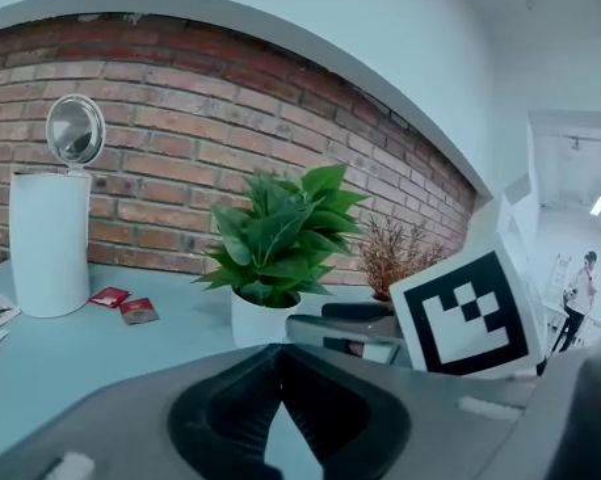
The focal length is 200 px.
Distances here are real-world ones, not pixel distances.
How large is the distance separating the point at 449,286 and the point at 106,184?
0.59 meters

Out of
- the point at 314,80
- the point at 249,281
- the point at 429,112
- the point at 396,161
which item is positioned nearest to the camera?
the point at 249,281

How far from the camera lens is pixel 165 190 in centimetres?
39.6

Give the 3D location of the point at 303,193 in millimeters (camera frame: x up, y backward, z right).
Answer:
(58, -243, 5)

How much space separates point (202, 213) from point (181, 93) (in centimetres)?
30.1

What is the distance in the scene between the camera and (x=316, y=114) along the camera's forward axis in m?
0.53

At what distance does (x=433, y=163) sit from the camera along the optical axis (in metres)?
0.83

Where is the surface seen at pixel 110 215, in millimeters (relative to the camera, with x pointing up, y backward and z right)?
(64, -342, -440)

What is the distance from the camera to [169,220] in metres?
0.41

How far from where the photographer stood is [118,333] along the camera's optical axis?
0.19 meters

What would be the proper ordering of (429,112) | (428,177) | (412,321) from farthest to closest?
(428,177), (429,112), (412,321)

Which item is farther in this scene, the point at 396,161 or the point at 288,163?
the point at 396,161

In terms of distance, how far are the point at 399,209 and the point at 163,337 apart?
849mm

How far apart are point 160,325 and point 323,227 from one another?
28.7 cm

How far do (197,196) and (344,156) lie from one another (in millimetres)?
448

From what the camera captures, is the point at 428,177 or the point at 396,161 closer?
the point at 396,161

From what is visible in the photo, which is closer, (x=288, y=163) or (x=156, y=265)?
(x=156, y=265)

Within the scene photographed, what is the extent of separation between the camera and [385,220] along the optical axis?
2.431 ft

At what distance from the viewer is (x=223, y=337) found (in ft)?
0.90

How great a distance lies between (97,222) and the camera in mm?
327

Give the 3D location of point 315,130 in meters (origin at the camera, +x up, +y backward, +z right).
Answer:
(0.317, -0.539, 0.049)

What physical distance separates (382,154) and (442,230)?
62.2cm

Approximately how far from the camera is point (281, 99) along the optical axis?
47.5 centimetres
